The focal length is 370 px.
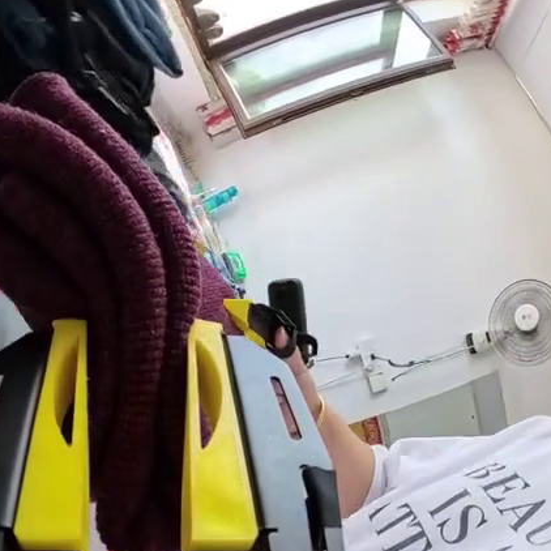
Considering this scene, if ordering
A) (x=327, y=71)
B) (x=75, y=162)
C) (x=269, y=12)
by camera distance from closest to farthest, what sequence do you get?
(x=75, y=162), (x=269, y=12), (x=327, y=71)

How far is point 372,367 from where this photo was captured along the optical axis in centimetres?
195.9

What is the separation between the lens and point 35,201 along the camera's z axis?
0.297 ft

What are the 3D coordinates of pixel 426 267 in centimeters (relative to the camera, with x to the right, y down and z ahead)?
(83.4, -5.9, 201.4)

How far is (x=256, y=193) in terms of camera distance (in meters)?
2.120

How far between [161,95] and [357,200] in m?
1.176

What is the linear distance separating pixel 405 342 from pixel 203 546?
6.766ft

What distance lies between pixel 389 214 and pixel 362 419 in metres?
1.101

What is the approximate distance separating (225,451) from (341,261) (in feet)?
6.640

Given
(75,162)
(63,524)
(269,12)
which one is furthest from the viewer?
(269,12)

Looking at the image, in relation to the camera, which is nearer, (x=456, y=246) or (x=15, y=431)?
(x=15, y=431)

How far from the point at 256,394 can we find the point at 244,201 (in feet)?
6.850

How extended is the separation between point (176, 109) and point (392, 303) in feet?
5.110

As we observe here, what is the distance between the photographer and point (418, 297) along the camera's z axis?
199.4 cm

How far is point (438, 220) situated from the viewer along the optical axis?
204.5 cm

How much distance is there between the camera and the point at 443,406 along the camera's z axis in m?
1.914

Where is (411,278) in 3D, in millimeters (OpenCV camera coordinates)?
(748, 5, 2011)

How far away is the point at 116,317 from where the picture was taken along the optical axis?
98mm

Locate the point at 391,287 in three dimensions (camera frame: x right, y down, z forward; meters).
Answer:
(0.631, 0.055, 2.017)

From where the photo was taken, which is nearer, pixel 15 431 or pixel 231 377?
pixel 15 431

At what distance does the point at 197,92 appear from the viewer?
1856 millimetres

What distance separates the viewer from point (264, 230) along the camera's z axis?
2.104 meters

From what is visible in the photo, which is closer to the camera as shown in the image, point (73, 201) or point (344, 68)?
point (73, 201)
